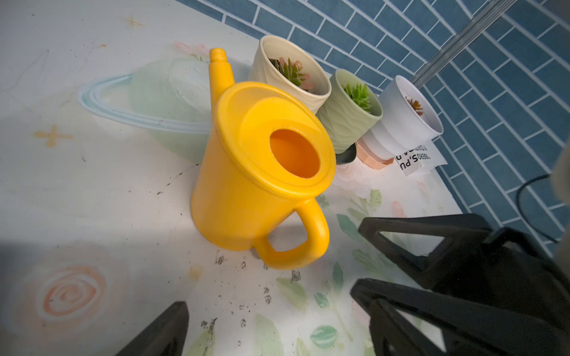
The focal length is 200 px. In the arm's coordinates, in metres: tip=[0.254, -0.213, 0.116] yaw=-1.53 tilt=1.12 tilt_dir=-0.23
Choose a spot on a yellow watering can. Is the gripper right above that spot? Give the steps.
Yellow watering can: at (268, 165)
Going straight down, the gripper lands at: (218, 316)
Error right in the picture ≈ -0.012 m, ignoring height (the point only appears right of the landing spot because of the viewpoint)
Error up in the picture ≈ 0.068 m
Picture right, in the arm's axes = (cos(yaw), sin(yaw)) = (cos(-1.53), sin(-1.53)) = (0.041, -0.999)
Picture up, in the arm's axes = (-sin(yaw), cos(yaw)) = (0.999, 0.041)
Move = error right · picture right + error up · picture up = -0.012 · (0.041, -0.999) + 0.068 · (0.999, 0.041) = (0.067, 0.015) m
Goal = tip + move = (0.254, -0.213) + (0.067, 0.015) = (0.321, -0.198) m
Distance to move = √(0.067² + 0.015²) = 0.069 m
Lined up (within 0.02 m)? 0.069 ≥ 0.02, so no
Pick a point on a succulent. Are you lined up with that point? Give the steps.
Succulent: at (289, 69)
Going straight down, the gripper lands at: (218, 316)
Error right in the picture ≈ 0.026 m
Error up in the picture ≈ 0.251 m
Picture right, in the arm's axes = (cos(yaw), sin(yaw)) = (cos(-1.53), sin(-1.53)) = (0.041, -0.999)
Picture up, in the arm's axes = (-sin(yaw), cos(yaw)) = (0.999, 0.041)
Move = error right · picture right + error up · picture up = 0.026 · (0.041, -0.999) + 0.251 · (0.999, 0.041) = (0.252, -0.016) m
Goal = tip + move = (0.254, -0.213) + (0.252, -0.016) = (0.506, -0.229) m
Distance to move = √(0.252² + (-0.016)²) = 0.253 m
Lined up (within 0.02 m)? 0.253 ≥ 0.02, so no
